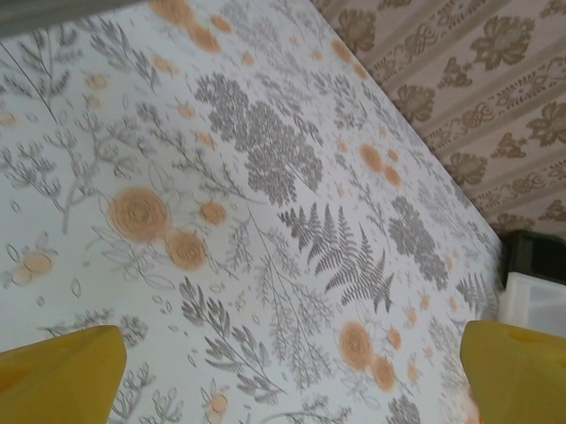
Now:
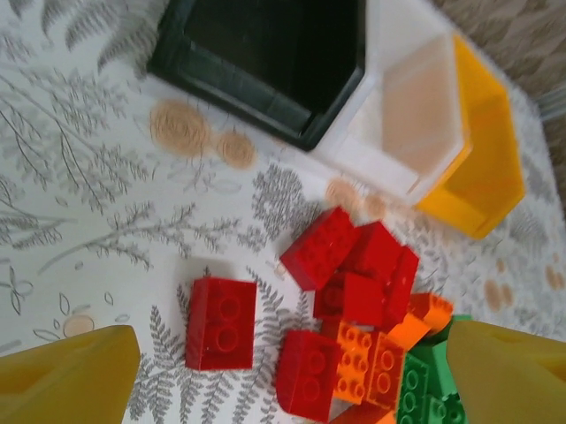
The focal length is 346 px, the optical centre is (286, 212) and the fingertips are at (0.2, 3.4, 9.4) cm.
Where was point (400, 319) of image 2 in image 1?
out of view
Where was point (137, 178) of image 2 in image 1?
[325, 376]
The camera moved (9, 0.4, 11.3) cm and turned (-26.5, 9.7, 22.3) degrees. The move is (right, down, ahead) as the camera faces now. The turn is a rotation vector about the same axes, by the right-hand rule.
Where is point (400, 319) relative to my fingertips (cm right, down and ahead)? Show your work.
Same point in image 1: out of view, so can't triangulate
Depth: about 25.8 cm
Right of the camera = (x - centre x) * depth / focal length = (400 - 286) * 25.8 / 346 = 8.5 cm
Down from the camera = (y - centre y) * depth / focal length = (319 - 212) * 25.8 / 346 = 8.0 cm
From the fingertips = (right, down, depth) - fingertips = (8.5, 8.0, 25.8) - (0.2, 3.4, 9.4) = (8.3, 4.6, 16.4) cm
Between the fingers? no
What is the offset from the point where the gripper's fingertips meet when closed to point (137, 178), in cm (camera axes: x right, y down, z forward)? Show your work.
Same point in image 1: (325, 376)
Lens distortion: small
With the camera's turn undone = (325, 376) rotated by (26.5, -9.7, -22.3) degrees = (290, 195)
Parallax in x = 290 - 137 = 153 px
Pixels from centre = 290 - 286 = 4 px
Depth = (focal length * move right - pixels from centre * move ahead) / parallax = (346 * 9 - 4 * 11.3) / 153 = (3114 - 45.2) / 153 = 3068.8 / 153 = 20.1 cm
Right of the camera = (x - centre x) * depth / focal length = (137 - 286) * 20.1 / 346 = -8.7 cm
Down from the camera = (y - centre y) * depth / focal length = (178 - 212) * 20.1 / 346 = -2.0 cm
From the fingertips = (right, down, depth) - fingertips = (-8.7, -2.0, 20.1) - (0.2, 3.4, 9.4) = (-8.9, -5.4, 10.7) cm
Between the fingers? no
